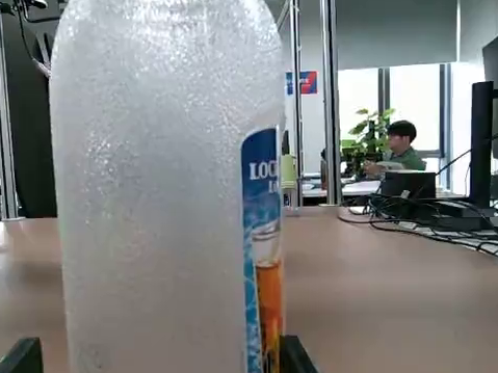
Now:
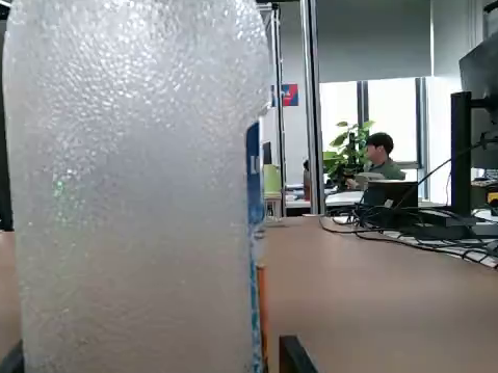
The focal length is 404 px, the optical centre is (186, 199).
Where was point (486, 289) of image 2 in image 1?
[497, 280]
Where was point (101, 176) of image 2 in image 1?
[134, 179]
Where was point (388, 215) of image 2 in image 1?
[404, 206]
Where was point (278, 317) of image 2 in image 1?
[292, 307]
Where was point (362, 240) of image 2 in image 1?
[377, 231]
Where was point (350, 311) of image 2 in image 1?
[361, 299]
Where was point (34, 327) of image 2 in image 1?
[78, 304]
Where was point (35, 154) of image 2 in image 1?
[80, 160]
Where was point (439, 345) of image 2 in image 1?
[445, 332]
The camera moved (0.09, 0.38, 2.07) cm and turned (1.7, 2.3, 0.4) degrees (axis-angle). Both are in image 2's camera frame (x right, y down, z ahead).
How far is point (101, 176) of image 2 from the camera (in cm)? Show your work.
In image 1: (134, 179)
Lens distortion: small
Without the rotation = (134, 179) rotated by (-1.7, -2.3, -0.4) degrees = (117, 191)
Disparity in x = 117 - 101 = 16 px
Pixels from centre = 117 - 186 = -69 px
Depth = (focal length · move right - pixels from centre · move ahead) / disparity = (404 · 0.09 - (-69) · 2.07) / 16 = (36.36 - (-142.83)) / 16 = 179.19 / 16 = 11.2 cm
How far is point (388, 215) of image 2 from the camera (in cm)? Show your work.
In image 1: (404, 206)
Lens distortion: small
Without the rotation = (404, 206) rotated by (-1.7, -2.3, -0.4) degrees = (384, 216)
Disparity in x = 384 - 388 = -4 px, too small to triangulate
Depth by eye ≈ 101.9 cm
